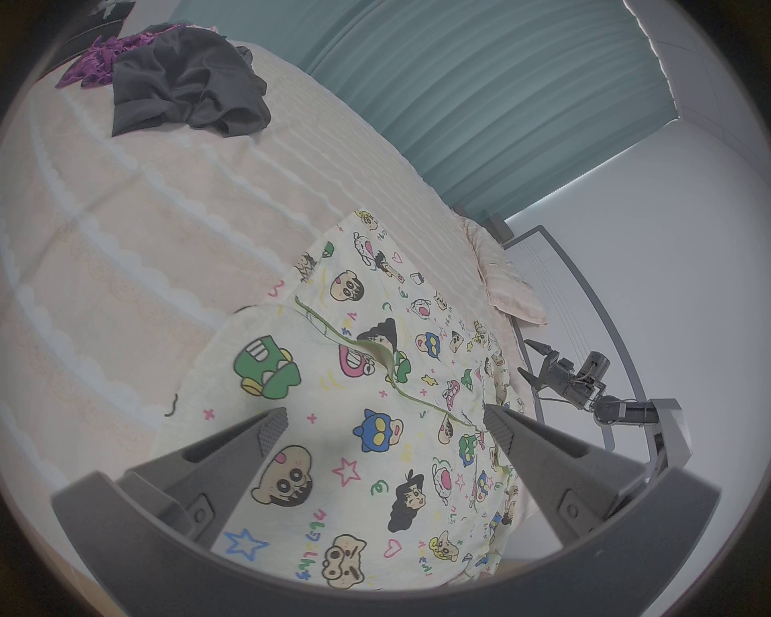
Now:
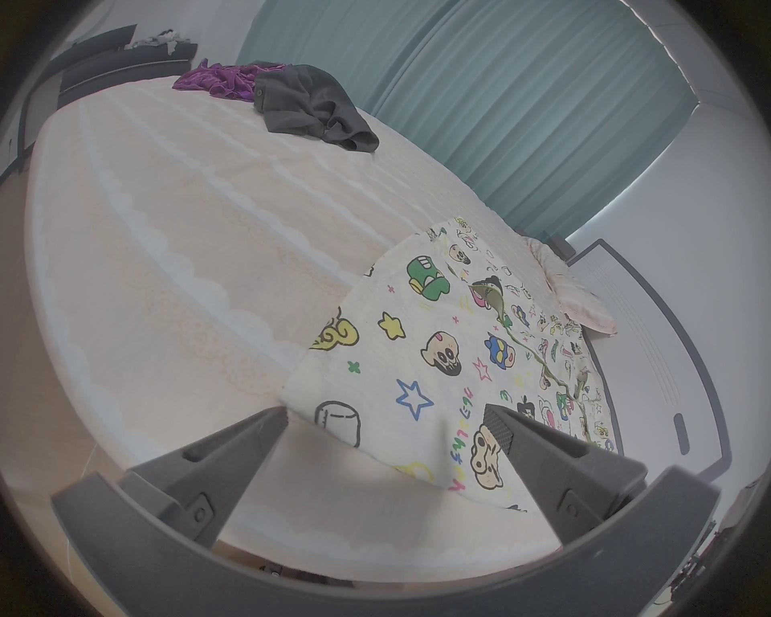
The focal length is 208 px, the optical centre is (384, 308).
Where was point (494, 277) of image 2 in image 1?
[390, 323]
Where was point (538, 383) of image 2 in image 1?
[435, 440]
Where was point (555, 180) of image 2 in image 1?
[503, 160]
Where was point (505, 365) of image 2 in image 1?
[387, 444]
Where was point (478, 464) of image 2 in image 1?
[332, 572]
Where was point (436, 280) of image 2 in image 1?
[278, 373]
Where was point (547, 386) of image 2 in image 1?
[450, 435]
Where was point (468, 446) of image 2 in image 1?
[319, 561]
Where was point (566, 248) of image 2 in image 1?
[504, 230]
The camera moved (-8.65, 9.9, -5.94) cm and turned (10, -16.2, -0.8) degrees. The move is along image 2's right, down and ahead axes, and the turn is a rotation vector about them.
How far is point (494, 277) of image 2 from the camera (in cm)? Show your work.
Match in image 1: (390, 323)
Lens distortion: too large to triangulate
Estimated depth ≈ 27.1 cm
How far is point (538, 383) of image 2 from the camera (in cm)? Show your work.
Match in image 1: (435, 440)
Lens distortion: too large to triangulate
Estimated depth ≈ 23.1 cm
